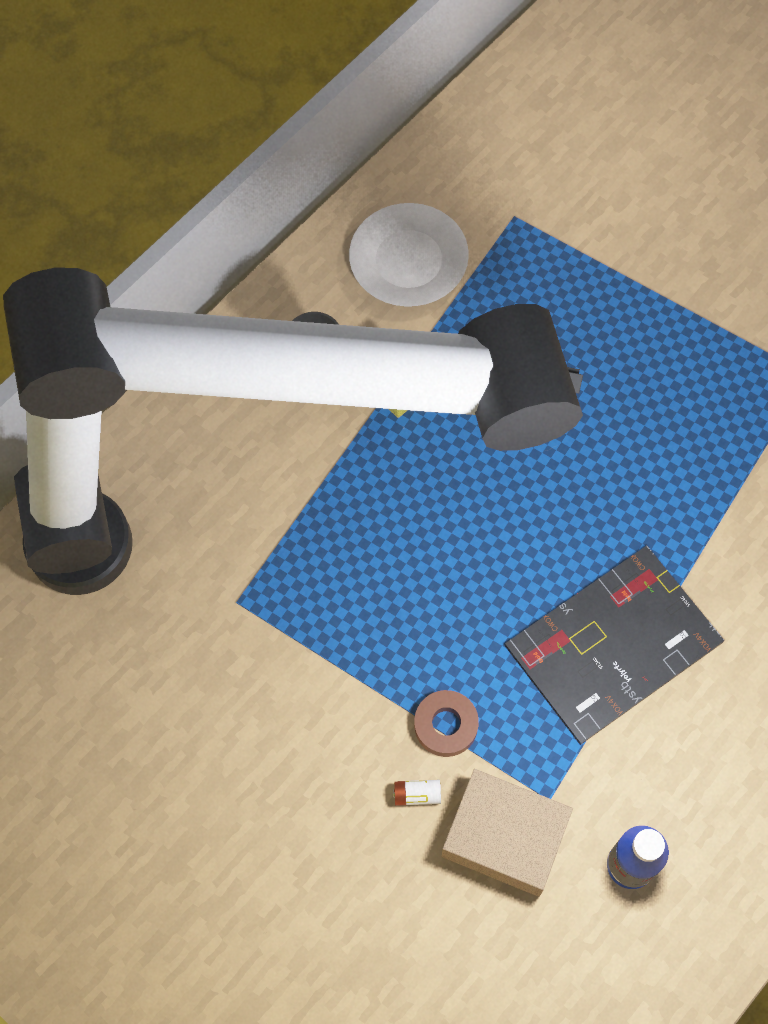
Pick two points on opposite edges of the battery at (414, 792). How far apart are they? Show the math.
Real size ≈ 5.1 cm
Endpoints: (393, 793), (440, 791)
Size in pixels = √((440 - 393)² + (793 - 791)²) = 47 px
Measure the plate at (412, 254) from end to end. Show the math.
Real size ≈ 14.9 cm
Endpoints: (349, 254), (468, 254)
Size in pixels = 468 - 349 = 119 px
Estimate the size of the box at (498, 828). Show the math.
Real size ≈ 11.1 cm
Endpoints: (457, 812), (556, 852)
Size in pixels = √((556 - 457)² + (852 - 812)²) = 107 px
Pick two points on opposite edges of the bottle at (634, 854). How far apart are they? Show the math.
Real size ≈ 5.1 cm
Endpoints: (619, 839), (655, 875)
Size in pixels = √((655 - 619)² + (875 - 839)²) = 51 px
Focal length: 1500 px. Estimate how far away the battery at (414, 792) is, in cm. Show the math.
Depth = focal length · real size / size in pixels = 1500 · 5.1 / 47 = 162.8 cm
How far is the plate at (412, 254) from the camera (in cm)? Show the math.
Depth = focal length · real size / size in pixels = 1500 · 14.9 / 119 = 187.8 cm
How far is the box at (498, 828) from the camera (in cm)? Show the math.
Depth = focal length · real size / size in pixels = 1500 · 11.1 / 107 = 155.6 cm
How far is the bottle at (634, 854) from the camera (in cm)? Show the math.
Depth = focal length · real size / size in pixels = 1500 · 5.1 / 51 = 150.0 cm
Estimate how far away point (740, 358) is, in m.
1.84
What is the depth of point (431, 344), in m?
1.33
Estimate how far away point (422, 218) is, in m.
1.91
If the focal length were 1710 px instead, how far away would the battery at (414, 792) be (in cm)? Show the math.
Depth = focal length · real size / size in pixels = 1710 · 5.1 / 47 = 185.6 cm
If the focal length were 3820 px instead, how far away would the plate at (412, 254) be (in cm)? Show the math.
Depth = focal length · real size / size in pixels = 3820 · 14.9 / 119 = 478.3 cm
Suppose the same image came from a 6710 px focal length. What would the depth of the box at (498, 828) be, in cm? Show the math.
Depth = focal length · real size / size in pixels = 6710 · 11.1 / 107 = 696.1 cm
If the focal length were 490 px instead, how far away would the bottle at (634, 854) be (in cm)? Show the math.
Depth = focal length · real size / size in pixels = 490 · 5.1 / 51 = 49.0 cm
